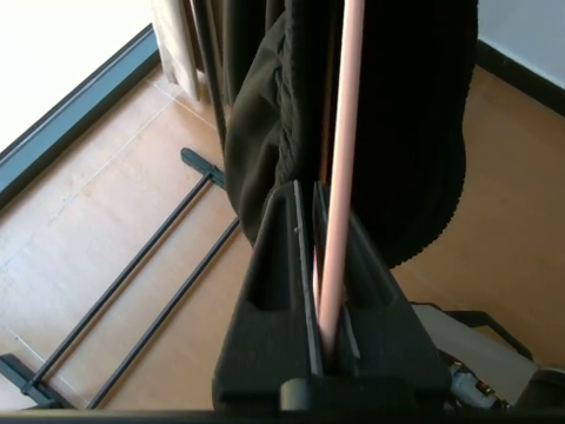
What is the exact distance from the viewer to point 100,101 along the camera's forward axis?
4.146 ft

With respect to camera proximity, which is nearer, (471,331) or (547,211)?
(471,331)

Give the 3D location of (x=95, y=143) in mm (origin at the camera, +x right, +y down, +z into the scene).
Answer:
(-621, -229, 1259)

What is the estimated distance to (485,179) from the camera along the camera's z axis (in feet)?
4.075

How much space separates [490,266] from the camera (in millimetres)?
1145

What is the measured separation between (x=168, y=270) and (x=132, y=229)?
17.6cm

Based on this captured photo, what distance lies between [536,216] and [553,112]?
1.333 ft

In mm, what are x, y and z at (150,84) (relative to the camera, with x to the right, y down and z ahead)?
(-471, -453, 1348)

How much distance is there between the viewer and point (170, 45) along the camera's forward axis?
3.706 ft

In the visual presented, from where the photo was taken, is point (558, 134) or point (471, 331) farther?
point (558, 134)

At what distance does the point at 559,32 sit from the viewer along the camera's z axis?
113.8 cm

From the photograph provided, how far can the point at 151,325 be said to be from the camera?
1.058m

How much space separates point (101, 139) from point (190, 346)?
737 mm

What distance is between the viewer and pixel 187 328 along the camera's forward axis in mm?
1064

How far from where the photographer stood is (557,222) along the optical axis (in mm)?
1196

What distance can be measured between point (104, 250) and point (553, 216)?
1.389m

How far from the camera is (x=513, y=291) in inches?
44.15

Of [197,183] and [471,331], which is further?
[197,183]

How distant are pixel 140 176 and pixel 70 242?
0.288 metres

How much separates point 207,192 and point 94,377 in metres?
0.602

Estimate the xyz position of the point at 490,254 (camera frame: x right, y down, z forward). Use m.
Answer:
(0.625, 0.130, 1.157)
